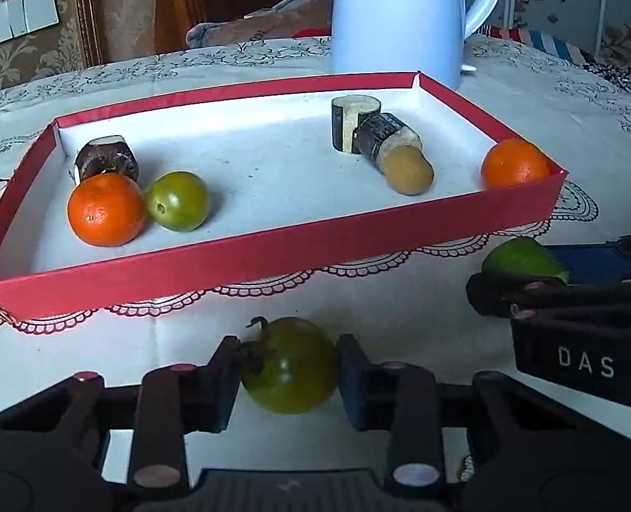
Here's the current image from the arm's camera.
Which one's nearer, the surface at (332, 130) or the surface at (447, 282)? -> The surface at (447, 282).
I need to know if the surface at (81, 170) is closer than 500 millimetres to the camera. -> Yes.
the depth at the surface at (561, 226)? -> Around 248 millimetres.
How much more depth does the surface at (455, 119) have than the surface at (395, 344)? -> Around 150 millimetres.
Measure the straight-line distance from the surface at (71, 389) to the surface at (332, 130). -> Around 260 millimetres.
